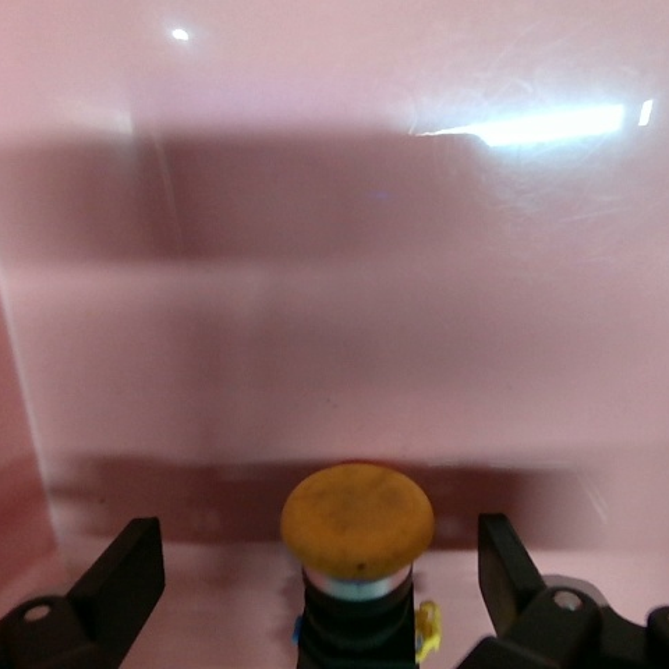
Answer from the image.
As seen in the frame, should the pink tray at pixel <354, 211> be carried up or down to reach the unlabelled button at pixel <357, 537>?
down

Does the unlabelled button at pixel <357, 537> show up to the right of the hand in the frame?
yes

